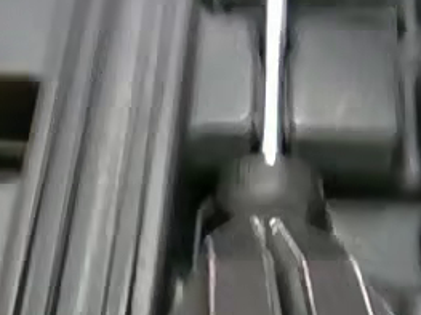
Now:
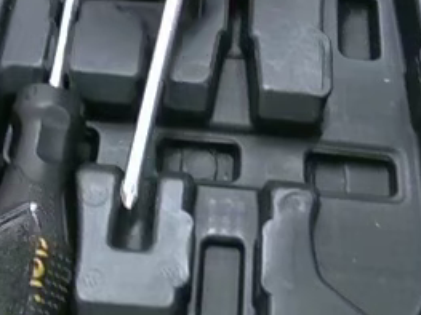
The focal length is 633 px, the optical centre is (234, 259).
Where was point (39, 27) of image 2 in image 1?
[237, 64]
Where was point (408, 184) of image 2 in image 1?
out of view
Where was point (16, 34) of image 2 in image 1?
[207, 77]
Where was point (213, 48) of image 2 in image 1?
out of view
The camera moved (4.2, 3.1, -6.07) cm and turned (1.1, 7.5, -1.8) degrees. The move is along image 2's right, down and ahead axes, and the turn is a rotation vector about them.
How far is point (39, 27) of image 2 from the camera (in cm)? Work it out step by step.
Same point in image 1: (237, 64)
Lens distortion: small
With the camera's turn undone = (237, 64) rotated by (-1.1, -7.5, 1.8) degrees = (160, 75)
Disparity in x = 160 - 39 = 121 px
Pixels from centre = 160 - 234 = -74 px
Depth = (focal length * move right - pixels from centre * move ahead) / disparity = (633 * 4.2 - (-74) * (-6.07)) / 121 = (2658.6 - 449.18) / 121 = 2209.42 / 121 = 18.3 cm
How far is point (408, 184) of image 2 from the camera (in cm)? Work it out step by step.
Same point in image 1: out of view, so can't triangulate
Depth by eye: about 18.4 cm
